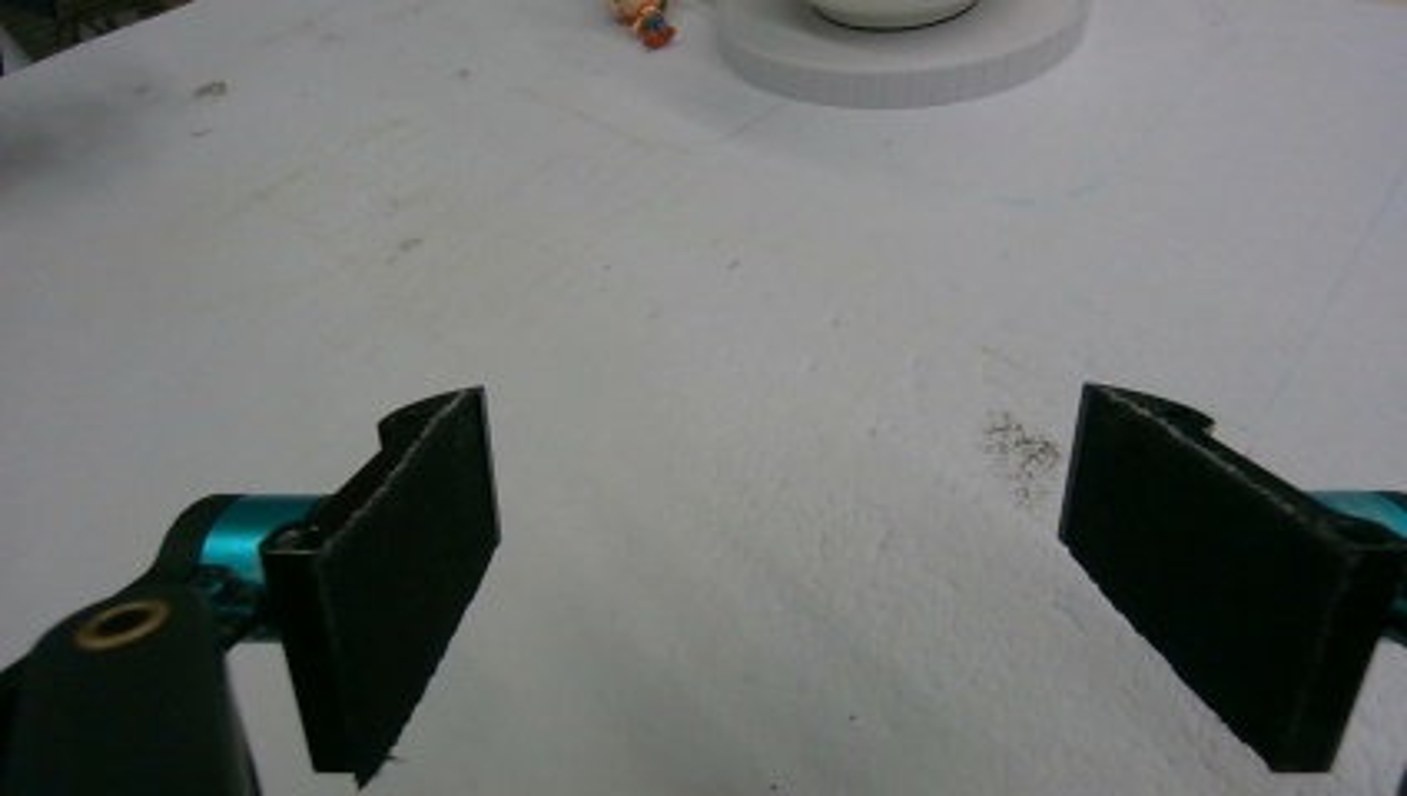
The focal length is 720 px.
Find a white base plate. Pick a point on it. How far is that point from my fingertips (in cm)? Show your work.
Where the fingertips would meet: pixel (759, 439), depth ≈ 11.2 cm
White base plate: pixel (817, 61), depth ≈ 29.7 cm
Ahead = object depth - fingertip depth = 29.7 - 11.2 = 18.5 cm
Right of the fingertips ≈ 3.9 cm
Down from the fingertips ≈ -14.6 cm
Distance = √(ahead² + right² + down²) = √(18.5² + 3.9² + (-14.6)²) = 23.9 cm
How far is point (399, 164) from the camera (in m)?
0.312
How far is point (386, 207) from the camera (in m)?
0.290
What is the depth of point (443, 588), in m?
0.083
